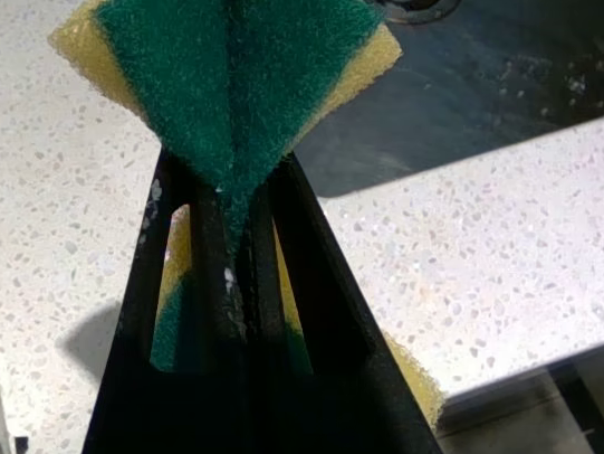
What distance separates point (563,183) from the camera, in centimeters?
36.8 cm

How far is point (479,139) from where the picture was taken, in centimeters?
65.0 cm

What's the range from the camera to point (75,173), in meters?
0.335 m

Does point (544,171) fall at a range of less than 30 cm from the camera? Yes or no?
no

